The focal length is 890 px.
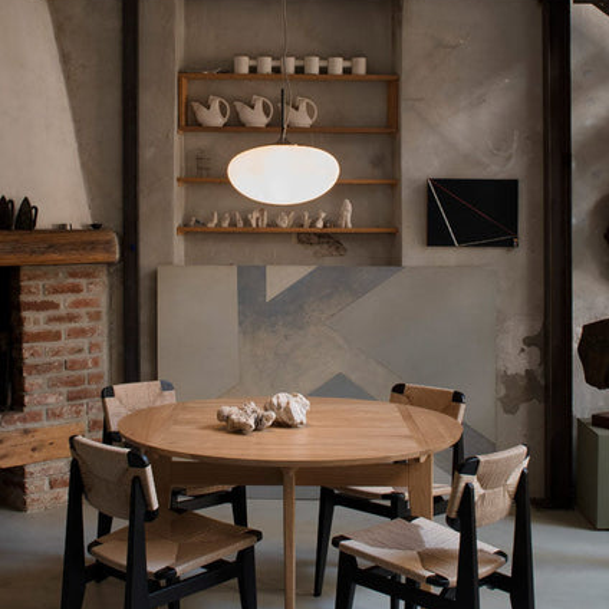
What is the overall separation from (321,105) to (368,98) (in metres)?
0.27

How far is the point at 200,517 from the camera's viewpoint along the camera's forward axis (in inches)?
118

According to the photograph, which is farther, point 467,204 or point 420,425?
point 467,204

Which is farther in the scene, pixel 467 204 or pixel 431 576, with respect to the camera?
pixel 467 204

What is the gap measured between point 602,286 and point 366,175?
1.42 meters

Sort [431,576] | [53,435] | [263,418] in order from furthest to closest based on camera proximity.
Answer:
[53,435] > [263,418] > [431,576]

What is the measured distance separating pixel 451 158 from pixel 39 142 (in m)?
2.19

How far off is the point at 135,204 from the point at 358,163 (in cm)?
129

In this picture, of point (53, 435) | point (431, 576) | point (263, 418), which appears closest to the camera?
point (431, 576)

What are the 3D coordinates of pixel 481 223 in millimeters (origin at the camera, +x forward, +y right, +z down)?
(4797, 952, -437)

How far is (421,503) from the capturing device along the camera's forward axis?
3.01 metres

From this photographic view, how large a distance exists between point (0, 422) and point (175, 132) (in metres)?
1.78

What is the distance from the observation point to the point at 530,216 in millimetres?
4817

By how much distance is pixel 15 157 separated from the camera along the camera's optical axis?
4.52 metres

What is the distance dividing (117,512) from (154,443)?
28cm

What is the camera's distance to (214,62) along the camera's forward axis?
502 cm

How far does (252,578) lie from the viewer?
284 centimetres

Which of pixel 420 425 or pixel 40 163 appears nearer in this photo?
pixel 420 425

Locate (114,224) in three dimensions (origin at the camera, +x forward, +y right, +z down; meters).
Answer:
(4.84, -1.04, -0.44)

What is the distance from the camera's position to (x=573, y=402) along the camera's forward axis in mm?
4846

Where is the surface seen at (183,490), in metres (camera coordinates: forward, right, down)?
(3.70, -0.50, 0.77)

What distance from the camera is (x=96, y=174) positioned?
4.81 metres

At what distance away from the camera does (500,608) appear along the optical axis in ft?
11.1
